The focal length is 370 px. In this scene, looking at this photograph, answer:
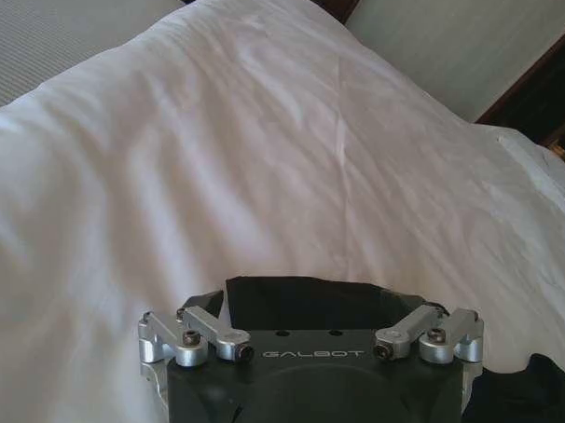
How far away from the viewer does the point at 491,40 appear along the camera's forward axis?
2.939 meters

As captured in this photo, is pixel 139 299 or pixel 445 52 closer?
pixel 139 299

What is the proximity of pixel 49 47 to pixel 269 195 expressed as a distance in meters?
0.540

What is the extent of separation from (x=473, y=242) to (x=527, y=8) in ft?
10.487

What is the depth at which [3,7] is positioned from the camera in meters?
0.618

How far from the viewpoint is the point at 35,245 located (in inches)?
7.58

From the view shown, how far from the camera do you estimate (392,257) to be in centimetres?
35.9

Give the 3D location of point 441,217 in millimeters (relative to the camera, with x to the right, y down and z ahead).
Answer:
(226, 9, 520)

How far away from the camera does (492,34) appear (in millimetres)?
2911

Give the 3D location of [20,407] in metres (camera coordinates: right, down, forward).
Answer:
(-0.104, 0.078, 0.144)

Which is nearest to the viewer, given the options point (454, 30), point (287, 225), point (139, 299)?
point (139, 299)

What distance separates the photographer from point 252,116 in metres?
0.438

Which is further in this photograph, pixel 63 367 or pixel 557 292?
pixel 557 292

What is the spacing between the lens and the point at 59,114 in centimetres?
27.2

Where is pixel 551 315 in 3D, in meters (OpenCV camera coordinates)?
(0.363, 0.140, 0.491)

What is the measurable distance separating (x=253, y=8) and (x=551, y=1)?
307.4 centimetres

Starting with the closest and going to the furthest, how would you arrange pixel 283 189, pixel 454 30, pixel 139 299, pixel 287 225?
pixel 139 299
pixel 287 225
pixel 283 189
pixel 454 30

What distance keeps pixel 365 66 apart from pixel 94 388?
92.7 cm

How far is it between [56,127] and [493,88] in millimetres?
3647

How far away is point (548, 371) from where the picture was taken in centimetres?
36.0

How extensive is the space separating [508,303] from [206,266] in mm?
392

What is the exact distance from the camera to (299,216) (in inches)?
12.84
